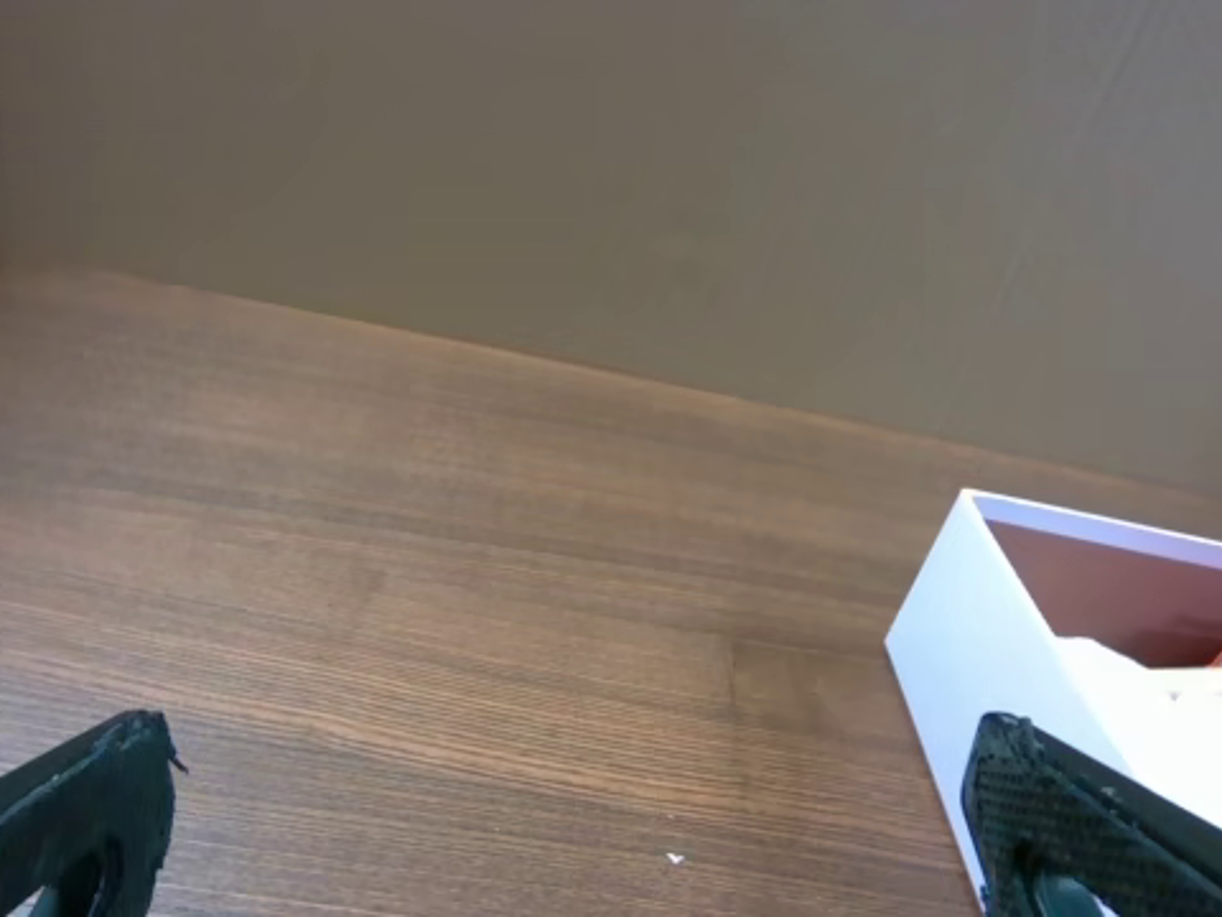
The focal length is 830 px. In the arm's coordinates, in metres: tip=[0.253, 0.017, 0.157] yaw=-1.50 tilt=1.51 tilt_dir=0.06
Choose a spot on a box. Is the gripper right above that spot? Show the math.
Box: at (1174, 597)
Where the gripper would land: below the picture
Error right in the picture ≈ 0.301 m
Error up in the picture ≈ 0.230 m
Picture right, in the arm's axes = (cos(yaw), sin(yaw)) = (cos(-1.50), sin(-1.50)) = (0.071, -0.997)
Picture up, in the arm's axes = (-sin(yaw), cos(yaw)) = (0.997, 0.071)
Move = error right × picture right + error up × picture up = 0.301 × (0.071, -0.997) + 0.230 × (0.997, 0.071) = (0.251, -0.284) m
Goal = tip + move = (0.253, 0.017) + (0.251, -0.284) = (0.504, -0.267) m
Length of the move = √(0.251² + (-0.284)²) = 0.379 m
Lined up (within 0.02 m)? 0.379 ≥ 0.02, so no
